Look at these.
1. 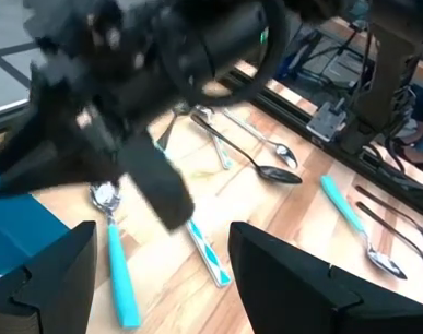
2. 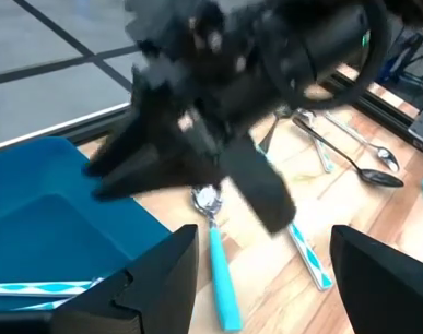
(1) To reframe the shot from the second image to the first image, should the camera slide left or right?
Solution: right
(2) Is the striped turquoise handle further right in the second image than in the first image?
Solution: yes
